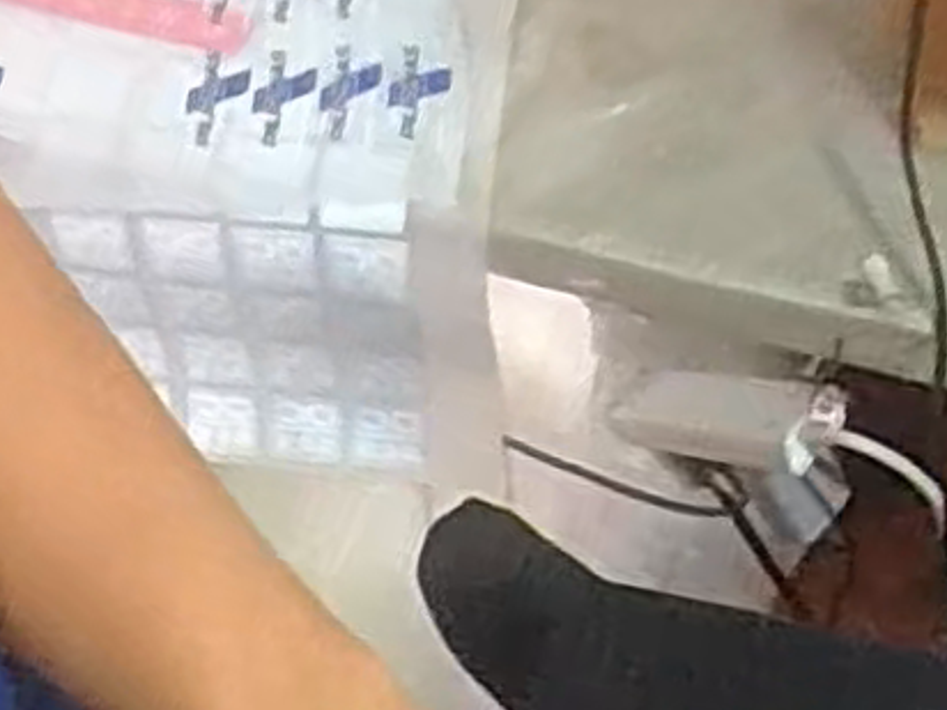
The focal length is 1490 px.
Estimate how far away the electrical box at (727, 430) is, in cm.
70.2
